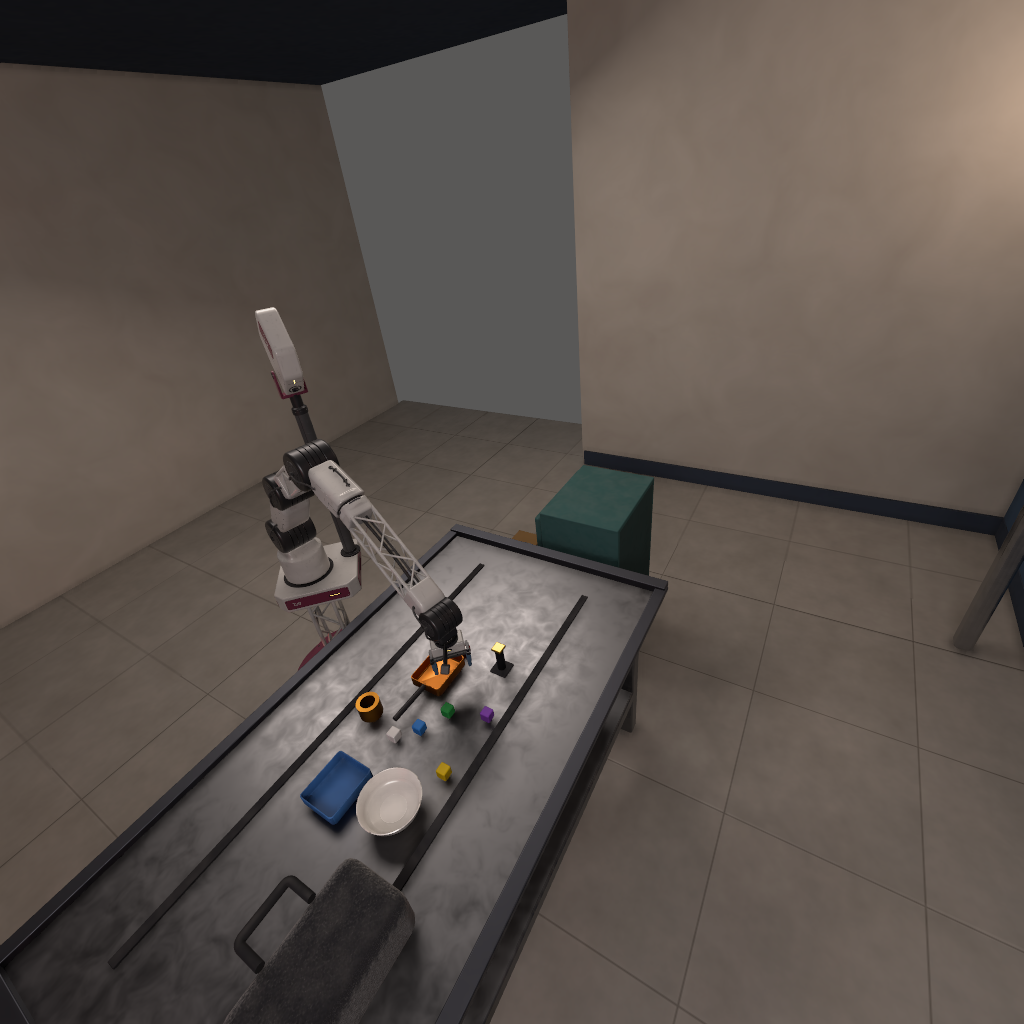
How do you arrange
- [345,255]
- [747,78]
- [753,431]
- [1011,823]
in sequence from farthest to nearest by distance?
[345,255]
[753,431]
[747,78]
[1011,823]

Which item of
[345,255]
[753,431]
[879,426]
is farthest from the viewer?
[345,255]

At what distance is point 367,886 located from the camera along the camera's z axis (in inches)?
39.64

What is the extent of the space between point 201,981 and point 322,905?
12.05 inches

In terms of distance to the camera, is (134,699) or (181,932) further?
(134,699)

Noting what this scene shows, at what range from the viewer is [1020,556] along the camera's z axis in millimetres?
2026

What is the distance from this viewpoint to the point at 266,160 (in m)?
4.04

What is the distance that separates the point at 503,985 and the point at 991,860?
1.64m

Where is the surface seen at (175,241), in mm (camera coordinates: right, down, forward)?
(-2400, -1929, 3621)

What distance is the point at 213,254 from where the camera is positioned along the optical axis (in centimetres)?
385.2

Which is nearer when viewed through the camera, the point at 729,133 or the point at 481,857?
the point at 481,857

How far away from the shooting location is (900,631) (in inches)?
97.41

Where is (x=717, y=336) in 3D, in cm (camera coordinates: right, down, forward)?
(128.8, -110.0, 318.1)

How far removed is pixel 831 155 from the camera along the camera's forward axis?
248.5cm

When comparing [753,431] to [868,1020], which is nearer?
[868,1020]

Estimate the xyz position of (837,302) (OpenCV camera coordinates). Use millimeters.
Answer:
(1782, -1147, 2779)

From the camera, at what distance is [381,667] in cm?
163.4

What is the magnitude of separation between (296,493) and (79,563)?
9.798 ft

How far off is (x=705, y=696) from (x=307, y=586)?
1823 millimetres

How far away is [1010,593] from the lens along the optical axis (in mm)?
2584

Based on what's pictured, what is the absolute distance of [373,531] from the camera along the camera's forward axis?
1476mm

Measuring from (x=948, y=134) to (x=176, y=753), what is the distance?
14.674 feet

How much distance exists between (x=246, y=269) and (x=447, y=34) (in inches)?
87.09
